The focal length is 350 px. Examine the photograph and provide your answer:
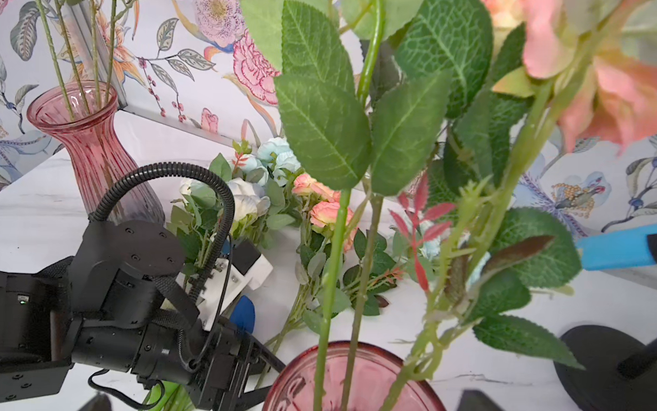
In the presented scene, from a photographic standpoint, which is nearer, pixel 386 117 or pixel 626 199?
pixel 386 117

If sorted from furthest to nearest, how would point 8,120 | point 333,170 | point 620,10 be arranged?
point 8,120
point 333,170
point 620,10

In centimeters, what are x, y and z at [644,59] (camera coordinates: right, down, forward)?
(8.9, -3.8, 11.4)

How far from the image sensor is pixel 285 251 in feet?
1.688

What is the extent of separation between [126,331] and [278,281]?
0.250 metres

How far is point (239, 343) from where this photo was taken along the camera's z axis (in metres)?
0.300

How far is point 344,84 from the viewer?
14.4 centimetres

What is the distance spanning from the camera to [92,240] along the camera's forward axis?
219 millimetres

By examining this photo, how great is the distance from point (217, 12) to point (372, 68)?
52.7cm

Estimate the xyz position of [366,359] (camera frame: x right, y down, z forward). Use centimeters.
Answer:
(2.1, 8.3, 20.2)

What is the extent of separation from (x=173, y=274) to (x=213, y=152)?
47.4cm

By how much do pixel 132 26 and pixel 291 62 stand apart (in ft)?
2.250

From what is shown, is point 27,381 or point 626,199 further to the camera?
point 626,199

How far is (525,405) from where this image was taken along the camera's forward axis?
0.396 m

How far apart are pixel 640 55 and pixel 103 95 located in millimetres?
479

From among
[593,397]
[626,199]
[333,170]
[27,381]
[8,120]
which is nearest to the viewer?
[333,170]

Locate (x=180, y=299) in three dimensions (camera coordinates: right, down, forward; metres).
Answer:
(-0.111, 0.065, 0.241)

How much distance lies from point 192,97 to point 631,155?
70.8 cm

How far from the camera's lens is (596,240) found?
372mm

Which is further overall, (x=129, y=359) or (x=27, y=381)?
(x=129, y=359)

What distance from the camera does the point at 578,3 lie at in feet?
0.390

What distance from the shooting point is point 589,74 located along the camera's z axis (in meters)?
0.123

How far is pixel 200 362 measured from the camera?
0.278m
